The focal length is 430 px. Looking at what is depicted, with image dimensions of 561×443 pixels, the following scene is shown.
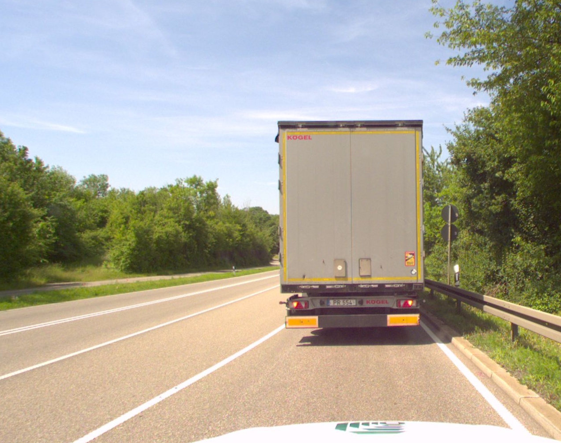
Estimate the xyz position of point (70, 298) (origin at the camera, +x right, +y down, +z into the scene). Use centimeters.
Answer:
(-879, 339, 2051)

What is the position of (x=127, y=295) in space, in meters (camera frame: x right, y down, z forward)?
(-6.97, 3.58, 21.90)

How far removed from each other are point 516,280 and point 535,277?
0.62 metres

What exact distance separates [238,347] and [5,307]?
12.3 metres

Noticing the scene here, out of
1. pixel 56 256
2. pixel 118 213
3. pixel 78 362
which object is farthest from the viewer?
pixel 118 213

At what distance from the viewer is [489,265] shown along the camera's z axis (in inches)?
556

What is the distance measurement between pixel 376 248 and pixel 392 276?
0.59m

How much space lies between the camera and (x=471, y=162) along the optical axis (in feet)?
46.9

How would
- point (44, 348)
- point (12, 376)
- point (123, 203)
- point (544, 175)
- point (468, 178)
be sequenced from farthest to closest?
point (123, 203), point (468, 178), point (544, 175), point (44, 348), point (12, 376)

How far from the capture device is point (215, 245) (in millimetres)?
70229

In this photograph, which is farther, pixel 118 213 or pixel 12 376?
pixel 118 213

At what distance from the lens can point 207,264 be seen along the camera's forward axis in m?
64.7

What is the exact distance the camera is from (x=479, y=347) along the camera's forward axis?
616 cm

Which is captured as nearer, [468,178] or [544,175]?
[544,175]

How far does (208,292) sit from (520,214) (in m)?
15.3

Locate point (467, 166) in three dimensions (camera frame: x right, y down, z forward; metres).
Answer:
(6.45, -1.89, 14.01)

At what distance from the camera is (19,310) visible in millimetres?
16517

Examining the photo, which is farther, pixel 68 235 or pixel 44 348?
pixel 68 235

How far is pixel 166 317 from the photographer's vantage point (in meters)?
12.6

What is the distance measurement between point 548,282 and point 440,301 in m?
3.18

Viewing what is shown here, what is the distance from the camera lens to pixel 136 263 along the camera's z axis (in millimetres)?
44641

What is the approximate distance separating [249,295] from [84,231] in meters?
43.2

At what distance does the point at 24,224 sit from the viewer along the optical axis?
102 ft
